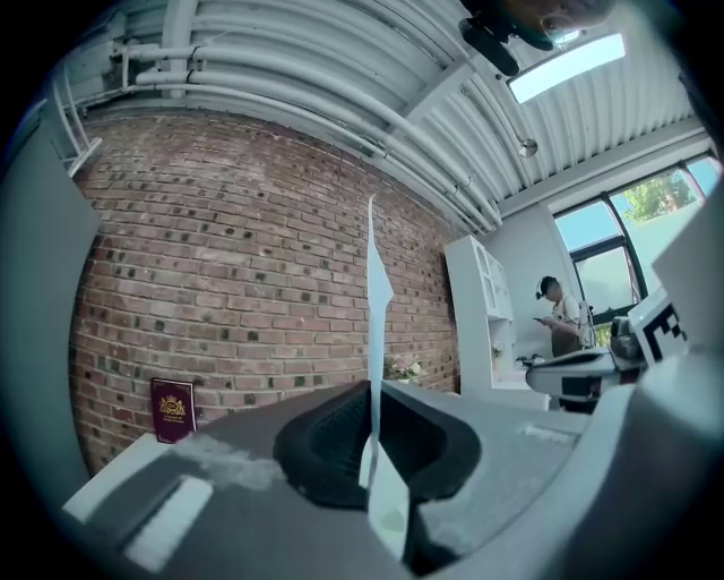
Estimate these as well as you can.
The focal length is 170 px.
Query: I want to know how far pixel (353, 169) is from the camera.
Result: 1.09 m.
Query: Could you estimate how far pixel (444, 218) is from the camera?
Result: 1.70 m.
Query: What's the z-distance of pixel (492, 286) from the camera?
Result: 1.18 m.
Query: Give me the range from the camera to pixel (425, 238).
Result: 1.35 m.
Query: Pixel (448, 198): less than 0.9 m from camera? True or false?
Result: False.
Query: please estimate depth for pixel (442, 203)
Result: 1.65 m.
